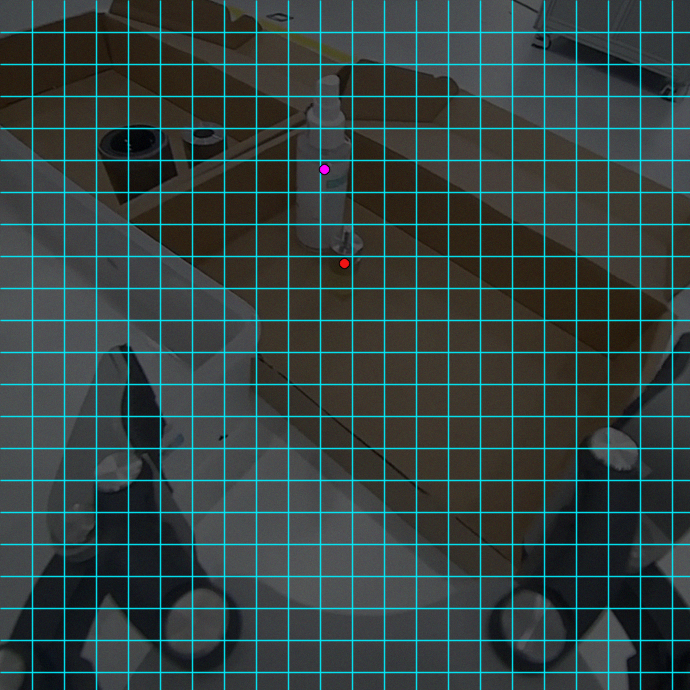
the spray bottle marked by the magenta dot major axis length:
5 in
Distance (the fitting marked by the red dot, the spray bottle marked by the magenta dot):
3 in
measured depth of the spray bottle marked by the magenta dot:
13 in
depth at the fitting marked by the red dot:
13 in
